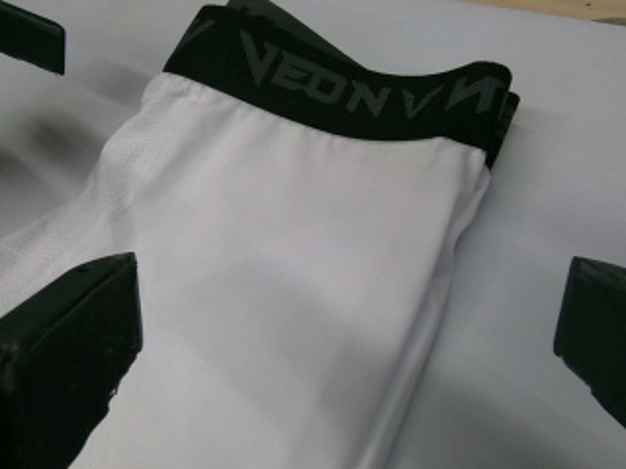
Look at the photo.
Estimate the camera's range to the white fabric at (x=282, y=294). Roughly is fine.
Looking through the camera, the white fabric at (x=282, y=294) is about 16cm away.

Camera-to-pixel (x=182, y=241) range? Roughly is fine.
Pixel (x=182, y=241) appears at a camera distance of 18cm.

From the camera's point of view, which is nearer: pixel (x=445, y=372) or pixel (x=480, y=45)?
Of pixel (x=480, y=45) and pixel (x=445, y=372), the one nearer the lens is pixel (x=445, y=372).

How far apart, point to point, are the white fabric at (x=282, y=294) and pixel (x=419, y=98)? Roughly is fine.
The actual distance between the white fabric at (x=282, y=294) and pixel (x=419, y=98) is close to 9cm.

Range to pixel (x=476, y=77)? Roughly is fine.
Seen from the camera, pixel (x=476, y=77) lies at a depth of 15cm.

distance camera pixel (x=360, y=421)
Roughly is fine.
From the viewpoint of this photo, pixel (x=360, y=421) is 13cm away.

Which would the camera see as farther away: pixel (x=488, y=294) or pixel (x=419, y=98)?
Comparing pixel (x=419, y=98) and pixel (x=488, y=294), the more distant object is pixel (x=419, y=98).

